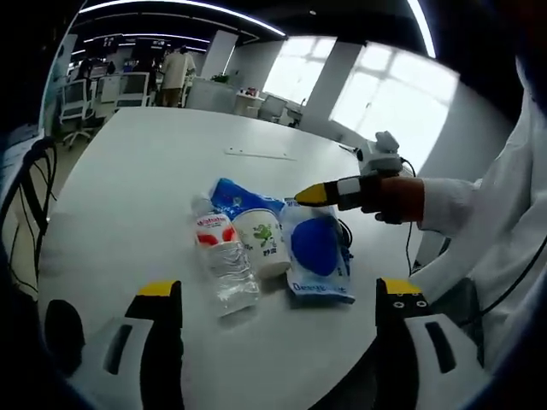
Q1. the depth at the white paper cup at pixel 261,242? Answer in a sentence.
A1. Measured from the camera, the white paper cup at pixel 261,242 is 21.6 cm away.

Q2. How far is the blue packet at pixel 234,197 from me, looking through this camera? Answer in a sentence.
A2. The photo places the blue packet at pixel 234,197 at a depth of 32.4 cm.

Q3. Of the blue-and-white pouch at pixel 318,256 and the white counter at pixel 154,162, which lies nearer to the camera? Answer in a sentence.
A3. The nearer to the camera, of the blue-and-white pouch at pixel 318,256 and the white counter at pixel 154,162, is the blue-and-white pouch.

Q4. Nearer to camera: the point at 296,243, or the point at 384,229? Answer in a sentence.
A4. Checking the point at 296,243 against the point at 384,229, the one with less depth is the point at 296,243.

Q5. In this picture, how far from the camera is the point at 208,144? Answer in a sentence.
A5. The range from the camera to the point at 208,144 is 52.1 cm.

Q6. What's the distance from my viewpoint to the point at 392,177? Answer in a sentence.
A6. The range from the camera to the point at 392,177 is 24.3 cm.

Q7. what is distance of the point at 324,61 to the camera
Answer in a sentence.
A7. From where the picture was taken, the point at 324,61 is about 265.9 cm away.

